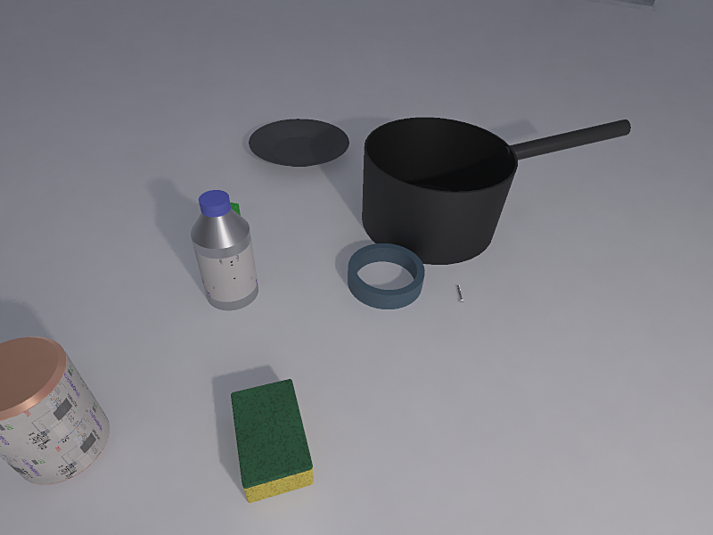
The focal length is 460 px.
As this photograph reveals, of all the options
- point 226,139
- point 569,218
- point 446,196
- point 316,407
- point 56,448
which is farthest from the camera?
point 226,139

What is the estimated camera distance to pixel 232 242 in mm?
471

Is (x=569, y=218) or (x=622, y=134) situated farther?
(x=569, y=218)

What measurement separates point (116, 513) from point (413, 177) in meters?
0.576

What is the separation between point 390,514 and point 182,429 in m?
0.203

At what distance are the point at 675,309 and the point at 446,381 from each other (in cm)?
32.1

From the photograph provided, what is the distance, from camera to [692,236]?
67.6 cm

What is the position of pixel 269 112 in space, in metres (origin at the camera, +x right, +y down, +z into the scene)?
(-0.176, -0.313, 0.922)

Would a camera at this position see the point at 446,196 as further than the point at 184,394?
Yes

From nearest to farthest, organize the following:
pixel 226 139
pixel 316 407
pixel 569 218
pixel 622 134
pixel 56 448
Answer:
pixel 56 448
pixel 316 407
pixel 622 134
pixel 569 218
pixel 226 139

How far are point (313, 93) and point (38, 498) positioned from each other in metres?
0.869

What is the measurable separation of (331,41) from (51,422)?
1209mm

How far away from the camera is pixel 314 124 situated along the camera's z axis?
854 mm

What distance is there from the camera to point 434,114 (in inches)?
37.40

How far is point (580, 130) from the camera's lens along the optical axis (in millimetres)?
618

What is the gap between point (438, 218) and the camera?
0.551m

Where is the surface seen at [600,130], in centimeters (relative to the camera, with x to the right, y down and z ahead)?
(32.9, -18.5, 61.6)

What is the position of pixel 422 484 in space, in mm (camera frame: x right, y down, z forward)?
(57, 188, 394)

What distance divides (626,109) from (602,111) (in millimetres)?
63

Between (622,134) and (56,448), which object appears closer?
(56,448)

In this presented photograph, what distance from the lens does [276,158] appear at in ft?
2.567

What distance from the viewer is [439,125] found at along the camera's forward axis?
2.215 feet

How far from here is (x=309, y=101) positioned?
972 millimetres
